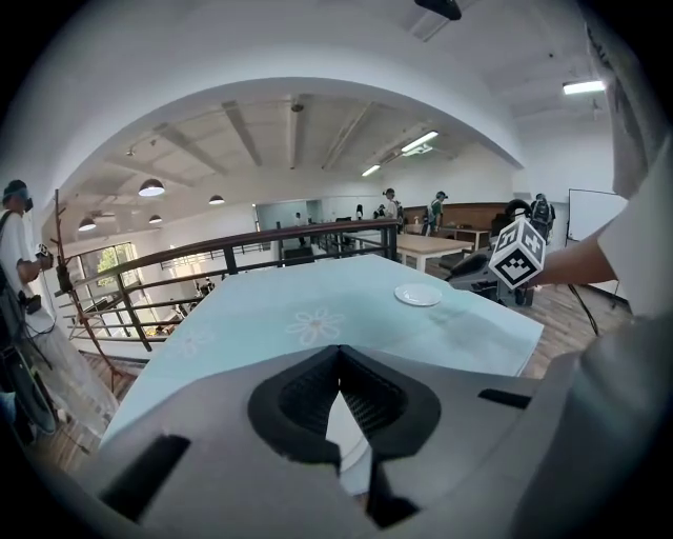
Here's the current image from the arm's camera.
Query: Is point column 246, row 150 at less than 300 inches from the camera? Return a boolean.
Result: true
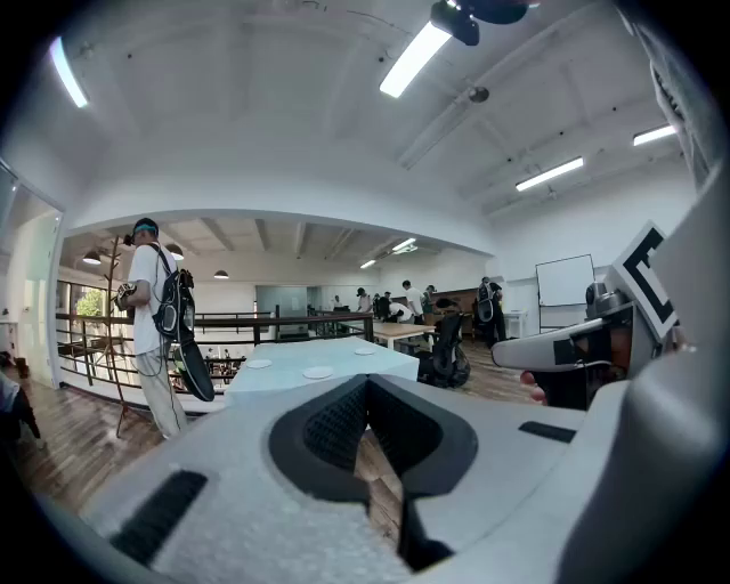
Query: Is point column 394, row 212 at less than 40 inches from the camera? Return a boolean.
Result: false
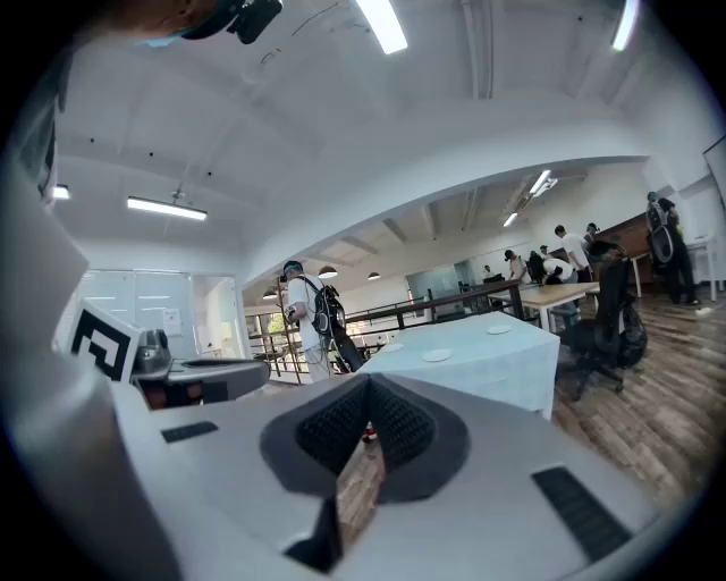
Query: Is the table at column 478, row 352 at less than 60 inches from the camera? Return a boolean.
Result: true
